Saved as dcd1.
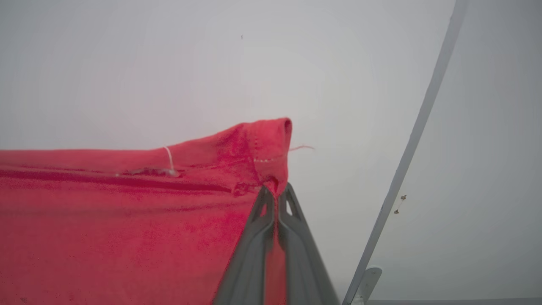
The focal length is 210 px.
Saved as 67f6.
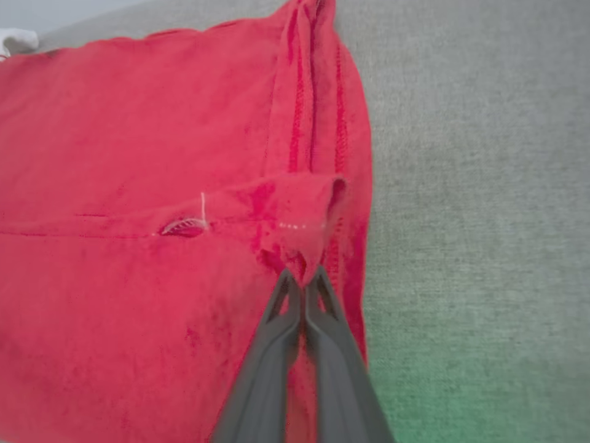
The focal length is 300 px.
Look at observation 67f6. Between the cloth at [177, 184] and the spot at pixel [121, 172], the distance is 1.5 inches.
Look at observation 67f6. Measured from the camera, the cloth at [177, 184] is 5.9 inches away.
